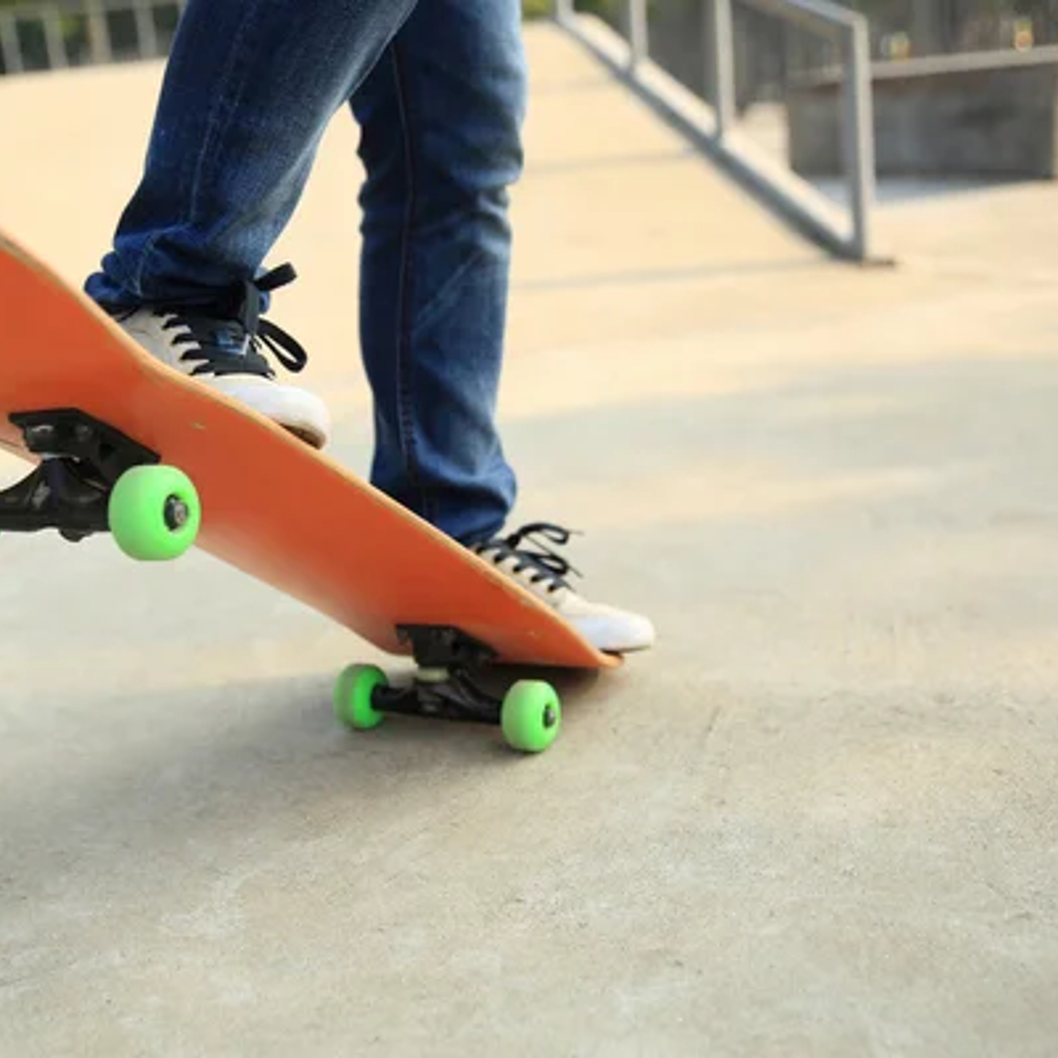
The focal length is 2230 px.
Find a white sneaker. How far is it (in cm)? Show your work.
Position in the image: (234, 358)
Opposite edges: (109, 310), (329, 416)
Size in the image = √((329 - 109)² + (416 - 310)²) = 244 px
Actual size ≈ 17.4 cm
Depth = focal length · actual size / size in the image = 2230 · 17.4 / 244 = 159.0 cm
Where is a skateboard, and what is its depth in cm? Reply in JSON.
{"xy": [154, 458], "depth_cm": 154.6}
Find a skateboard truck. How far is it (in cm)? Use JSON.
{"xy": [67, 493], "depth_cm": 152.2}
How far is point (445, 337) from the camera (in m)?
1.805
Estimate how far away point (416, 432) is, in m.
1.810
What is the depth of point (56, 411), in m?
1.516
